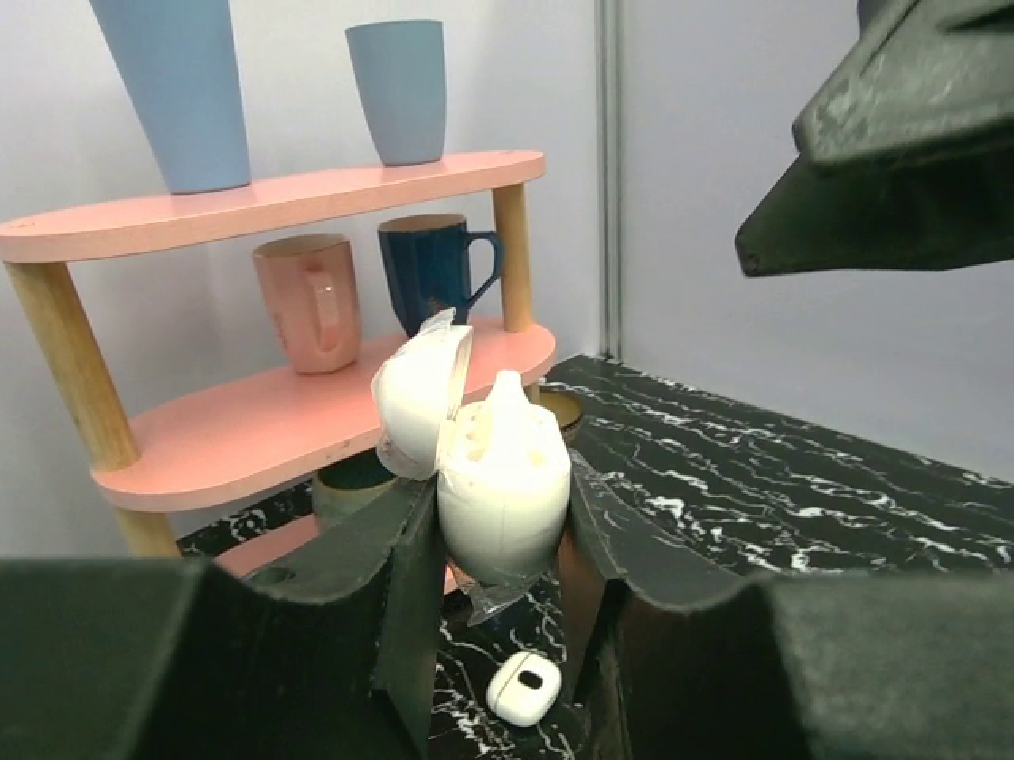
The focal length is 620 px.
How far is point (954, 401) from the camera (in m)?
0.717
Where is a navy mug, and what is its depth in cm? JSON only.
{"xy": [423, 249], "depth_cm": 55.1}
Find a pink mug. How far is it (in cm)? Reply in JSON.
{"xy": [304, 269], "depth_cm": 49.4}
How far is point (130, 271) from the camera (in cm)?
56.8
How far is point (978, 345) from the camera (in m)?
0.683
